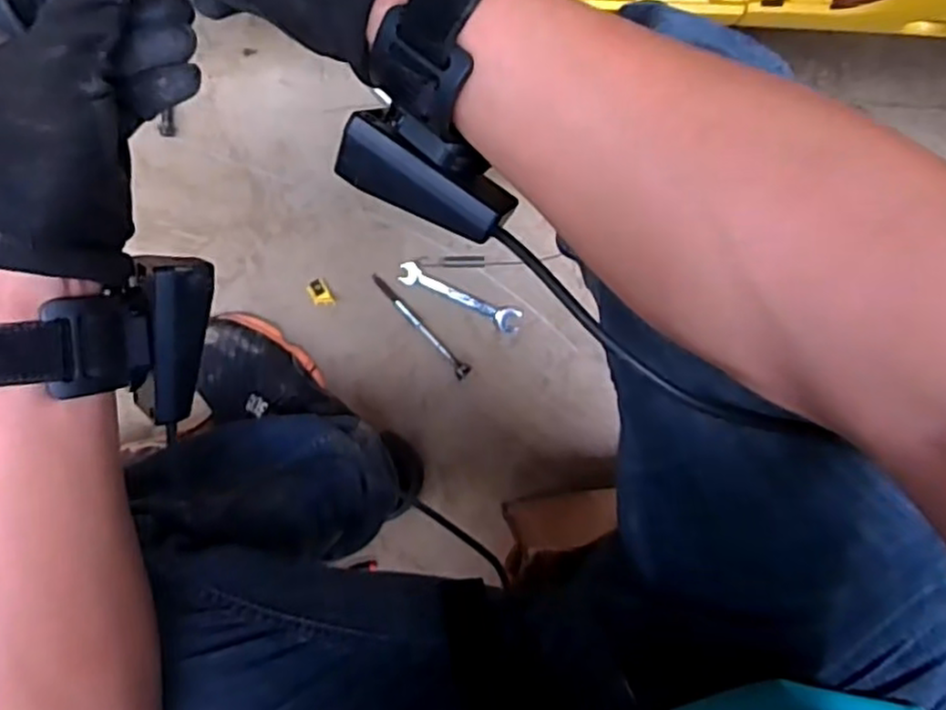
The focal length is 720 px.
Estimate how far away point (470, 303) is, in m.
0.74
